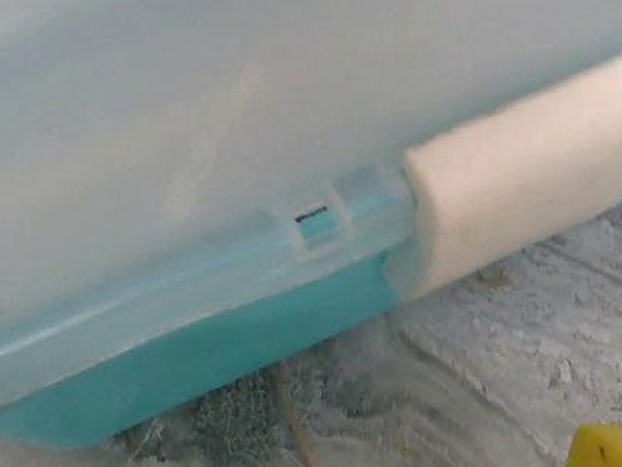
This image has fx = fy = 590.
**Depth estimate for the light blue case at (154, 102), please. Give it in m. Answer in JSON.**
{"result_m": 0.077}

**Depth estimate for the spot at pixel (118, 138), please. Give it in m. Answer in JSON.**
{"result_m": 0.076}

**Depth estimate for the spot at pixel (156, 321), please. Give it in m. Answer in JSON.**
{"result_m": 0.093}

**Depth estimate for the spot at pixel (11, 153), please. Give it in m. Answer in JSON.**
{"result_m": 0.072}

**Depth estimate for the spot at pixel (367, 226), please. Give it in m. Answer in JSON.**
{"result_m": 0.097}

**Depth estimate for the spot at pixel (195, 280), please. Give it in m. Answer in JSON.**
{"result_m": 0.091}

